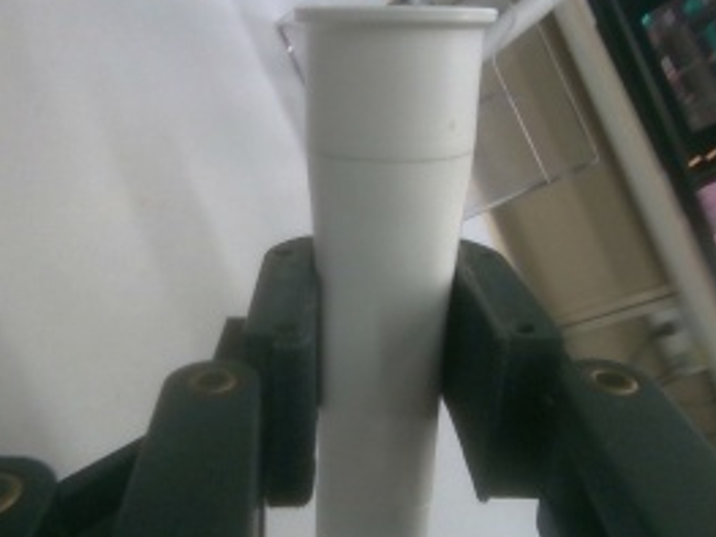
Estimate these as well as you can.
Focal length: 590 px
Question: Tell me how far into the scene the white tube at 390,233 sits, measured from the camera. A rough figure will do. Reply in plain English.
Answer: The camera is separated from the white tube at 390,233 by 8 centimeters.

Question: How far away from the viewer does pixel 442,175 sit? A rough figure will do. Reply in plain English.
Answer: In this image, the depth of pixel 442,175 is roughly 8 centimeters.

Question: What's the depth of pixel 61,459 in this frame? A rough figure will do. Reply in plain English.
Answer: The camera is separated from pixel 61,459 by 13 centimeters.

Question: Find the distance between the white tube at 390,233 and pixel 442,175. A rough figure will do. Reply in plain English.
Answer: A straight line from the white tube at 390,233 to pixel 442,175 would be 1 centimeter long.

